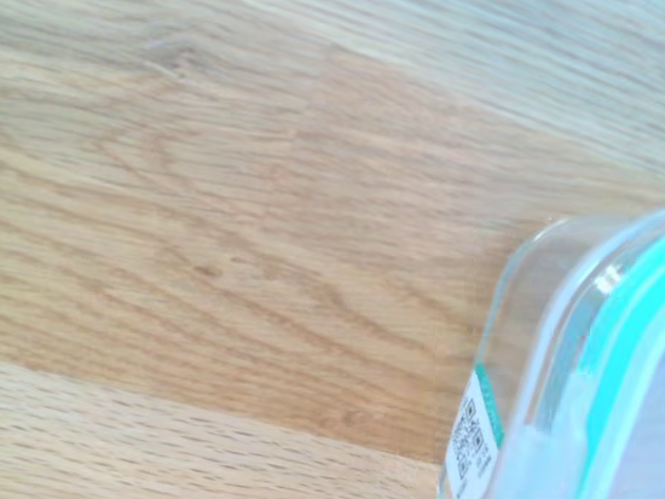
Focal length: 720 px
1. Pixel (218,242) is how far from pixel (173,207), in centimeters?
Approx. 1.4 centimeters
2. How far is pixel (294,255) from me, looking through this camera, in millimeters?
Approx. 190 millimeters
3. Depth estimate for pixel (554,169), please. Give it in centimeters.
Approx. 20.3 centimeters
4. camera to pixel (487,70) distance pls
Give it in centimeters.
Approx. 19.0 centimeters
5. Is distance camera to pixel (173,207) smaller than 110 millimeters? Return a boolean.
False
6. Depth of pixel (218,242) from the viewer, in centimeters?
Approx. 18.4 centimeters
